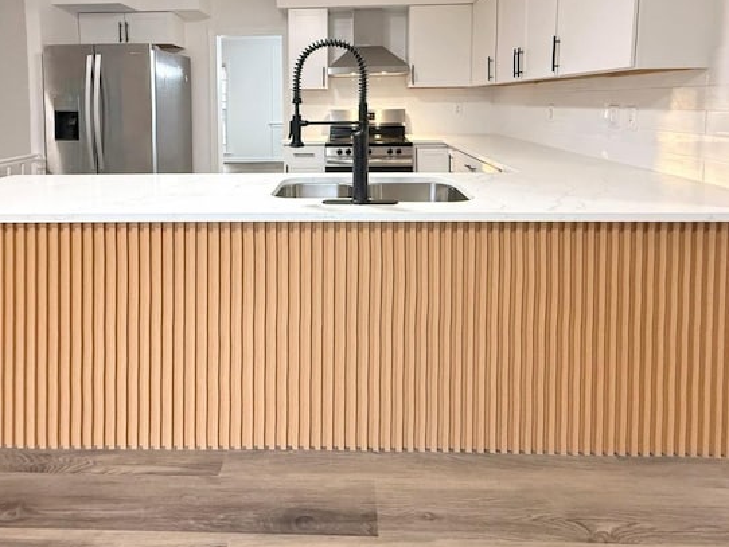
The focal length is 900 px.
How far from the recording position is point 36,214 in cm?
259

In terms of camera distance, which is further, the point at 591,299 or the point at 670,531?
the point at 591,299

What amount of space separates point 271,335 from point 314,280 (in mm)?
221

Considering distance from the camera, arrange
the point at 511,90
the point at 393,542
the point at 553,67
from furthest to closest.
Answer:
the point at 511,90, the point at 553,67, the point at 393,542

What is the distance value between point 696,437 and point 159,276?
1735 mm

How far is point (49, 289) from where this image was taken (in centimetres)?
277

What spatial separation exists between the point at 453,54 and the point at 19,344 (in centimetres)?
499

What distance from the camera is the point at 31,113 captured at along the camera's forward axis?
6698mm

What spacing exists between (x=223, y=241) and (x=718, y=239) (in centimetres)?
148

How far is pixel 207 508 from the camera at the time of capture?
2434 millimetres

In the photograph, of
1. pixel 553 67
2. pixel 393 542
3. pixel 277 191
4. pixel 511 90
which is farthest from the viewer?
pixel 511 90

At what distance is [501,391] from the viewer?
9.23ft

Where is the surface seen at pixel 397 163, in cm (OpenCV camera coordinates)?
(24, -82, 676)

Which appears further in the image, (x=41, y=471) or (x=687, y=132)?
(x=687, y=132)

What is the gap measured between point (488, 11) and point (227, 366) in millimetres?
4202

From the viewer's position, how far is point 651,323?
2760 mm

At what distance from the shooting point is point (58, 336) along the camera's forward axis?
9.16ft

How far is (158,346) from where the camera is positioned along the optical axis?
279 centimetres

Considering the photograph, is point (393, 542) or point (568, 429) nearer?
point (393, 542)

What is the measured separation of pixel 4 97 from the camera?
764 centimetres

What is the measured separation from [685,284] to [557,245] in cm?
40

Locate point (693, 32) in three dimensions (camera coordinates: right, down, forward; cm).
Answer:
(117, -86, 327)

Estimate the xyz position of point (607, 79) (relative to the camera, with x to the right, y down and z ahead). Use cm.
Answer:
(118, -94, 444)
